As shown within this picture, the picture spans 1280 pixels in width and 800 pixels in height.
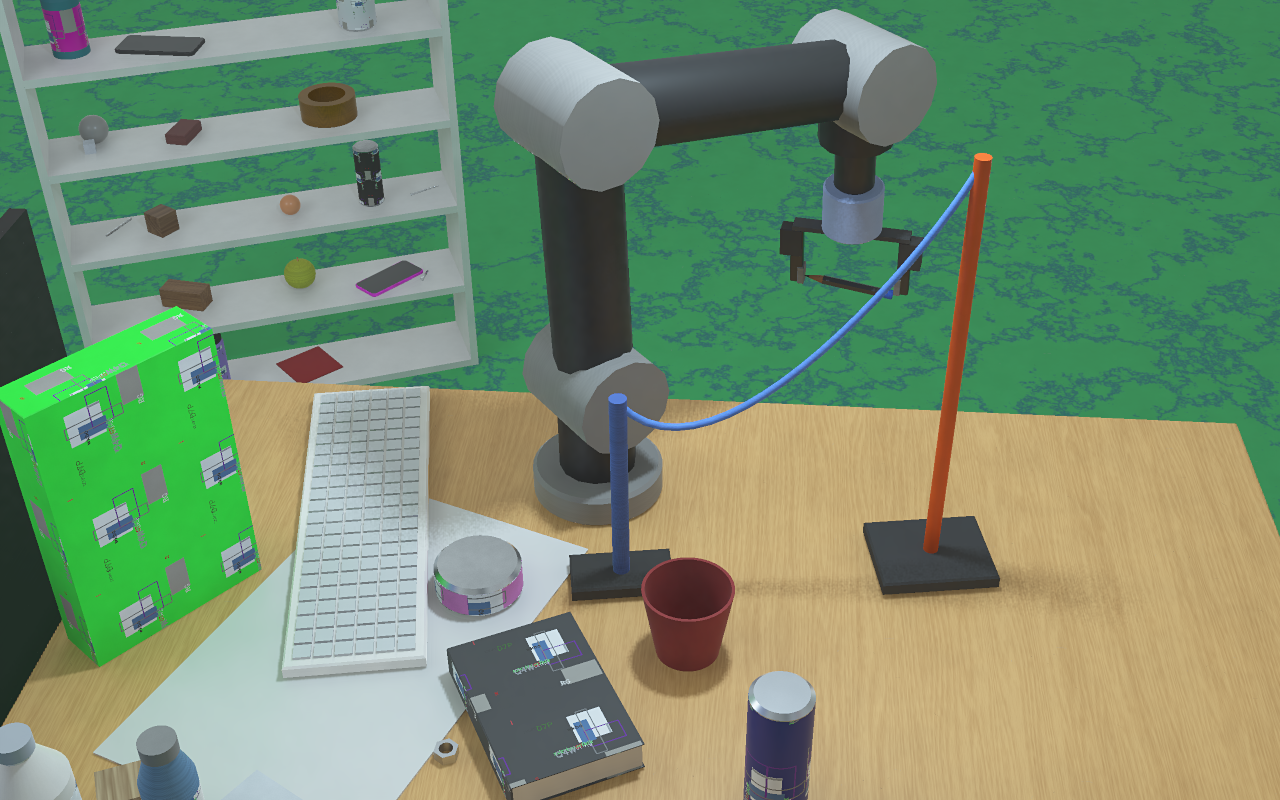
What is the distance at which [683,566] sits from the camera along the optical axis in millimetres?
1409

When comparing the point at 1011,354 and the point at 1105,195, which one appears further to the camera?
the point at 1105,195

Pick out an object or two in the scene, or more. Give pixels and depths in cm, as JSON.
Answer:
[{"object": "nut", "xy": [446, 747], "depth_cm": 131.7}, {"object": "book", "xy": [544, 709], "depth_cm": 131.5}]

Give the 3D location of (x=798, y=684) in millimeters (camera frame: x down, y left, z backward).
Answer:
(224, -125, -1197)

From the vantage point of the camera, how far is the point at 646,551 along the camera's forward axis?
1.502 m

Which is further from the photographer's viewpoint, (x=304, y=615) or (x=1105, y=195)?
(x=1105, y=195)

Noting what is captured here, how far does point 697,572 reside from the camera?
1410 mm

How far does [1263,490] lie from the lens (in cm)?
308.1

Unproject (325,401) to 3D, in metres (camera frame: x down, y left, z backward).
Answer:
(0.002, 0.353, -1.710)

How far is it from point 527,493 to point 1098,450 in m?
0.620

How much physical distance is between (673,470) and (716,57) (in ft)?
1.491

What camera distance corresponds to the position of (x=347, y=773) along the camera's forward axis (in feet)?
4.256

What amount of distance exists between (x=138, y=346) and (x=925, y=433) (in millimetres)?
837

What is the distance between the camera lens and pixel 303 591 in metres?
1.457

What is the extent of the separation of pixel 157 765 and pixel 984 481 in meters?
0.884

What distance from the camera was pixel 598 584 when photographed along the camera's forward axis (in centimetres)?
146.4

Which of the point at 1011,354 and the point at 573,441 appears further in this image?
the point at 1011,354

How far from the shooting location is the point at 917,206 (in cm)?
406.1
